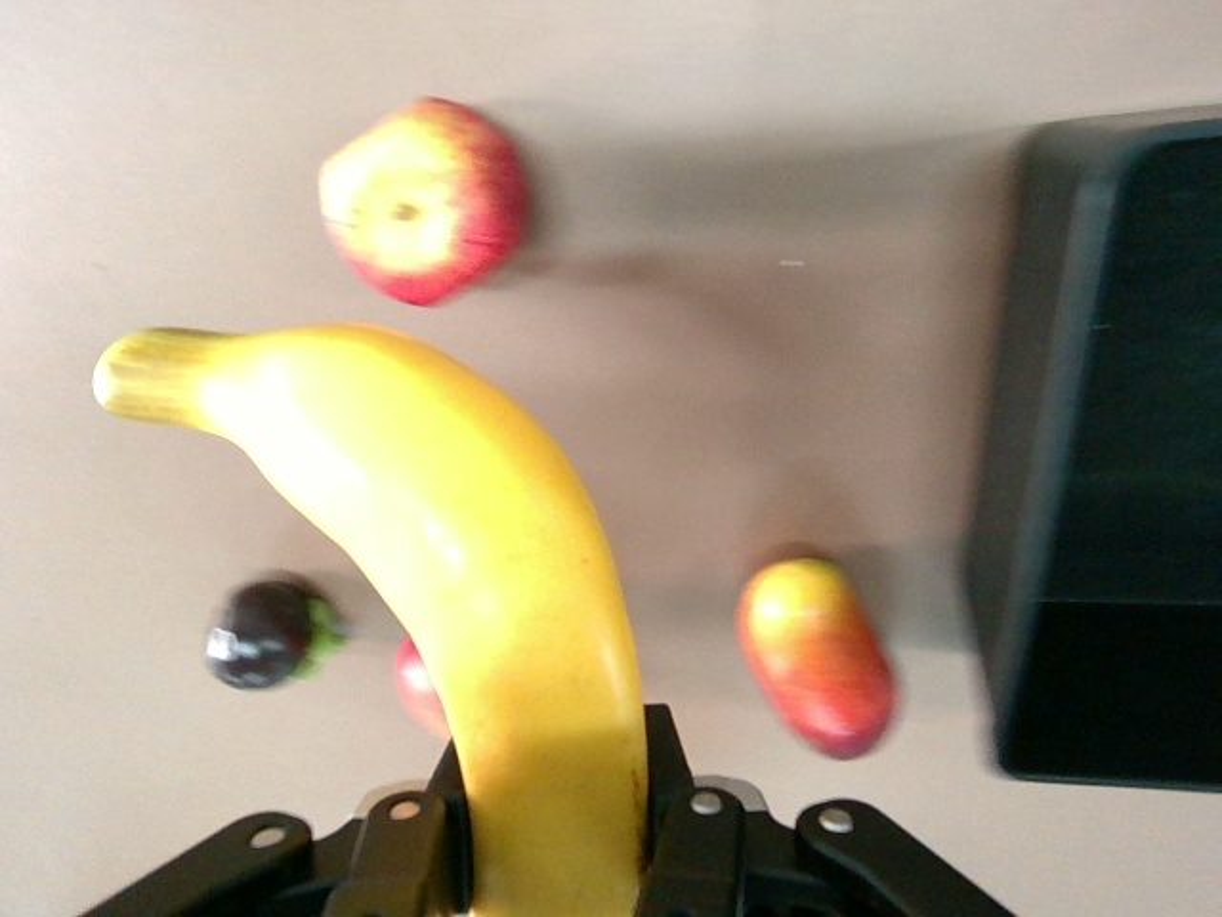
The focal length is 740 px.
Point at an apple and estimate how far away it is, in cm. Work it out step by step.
Pixel: (426, 195)
Opposite edges: (347, 259), (511, 143)
Size in the image = sqrt((511 - 347)^2 + (259 - 143)^2) = 201 px
True size: about 7.7 cm
Depth = focal length * true size / size in the image = 740 * 7.7 / 201 = 28.3 cm
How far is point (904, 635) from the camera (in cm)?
39.0
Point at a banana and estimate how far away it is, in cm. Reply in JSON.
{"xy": [451, 497], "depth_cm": 11.2}
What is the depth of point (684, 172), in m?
0.293
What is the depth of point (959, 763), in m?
0.431
